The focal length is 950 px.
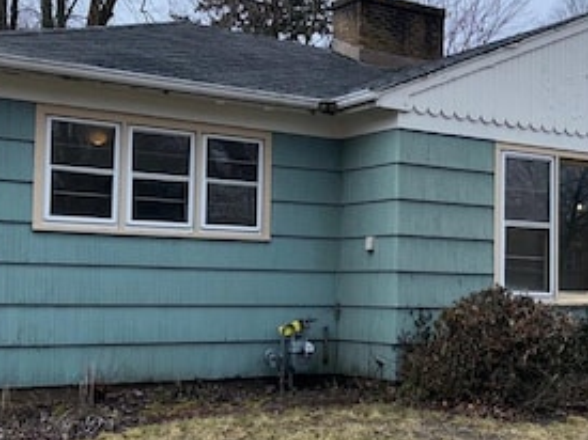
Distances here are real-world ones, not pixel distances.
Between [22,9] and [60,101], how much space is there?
13.8 m

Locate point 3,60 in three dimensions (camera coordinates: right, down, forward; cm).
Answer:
(-220, -121, 734)

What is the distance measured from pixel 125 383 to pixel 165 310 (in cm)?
71

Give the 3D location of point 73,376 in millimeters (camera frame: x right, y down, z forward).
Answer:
(-1826, 1310, 8026)

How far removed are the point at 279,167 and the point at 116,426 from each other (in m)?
3.08

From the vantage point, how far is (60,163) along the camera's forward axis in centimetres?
804

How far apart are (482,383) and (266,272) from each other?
238 centimetres

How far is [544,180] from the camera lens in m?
9.55

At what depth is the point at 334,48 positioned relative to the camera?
1259 cm

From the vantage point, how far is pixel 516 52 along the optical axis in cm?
926

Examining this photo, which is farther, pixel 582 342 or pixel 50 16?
pixel 50 16

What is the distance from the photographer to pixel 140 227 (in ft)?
27.3

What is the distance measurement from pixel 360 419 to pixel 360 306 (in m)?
2.01

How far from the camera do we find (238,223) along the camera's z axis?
8.88 meters

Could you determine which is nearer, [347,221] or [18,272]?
[18,272]

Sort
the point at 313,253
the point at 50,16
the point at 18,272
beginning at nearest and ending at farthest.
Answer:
the point at 18,272 < the point at 313,253 < the point at 50,16

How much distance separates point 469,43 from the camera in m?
27.6

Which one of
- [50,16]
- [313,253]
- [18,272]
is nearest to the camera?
[18,272]

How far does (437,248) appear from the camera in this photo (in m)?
8.78

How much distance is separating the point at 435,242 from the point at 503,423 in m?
2.21

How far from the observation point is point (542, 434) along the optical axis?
6.65 m

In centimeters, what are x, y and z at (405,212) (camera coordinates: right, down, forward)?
(101, -7, 858)

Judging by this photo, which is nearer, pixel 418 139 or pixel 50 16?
pixel 418 139
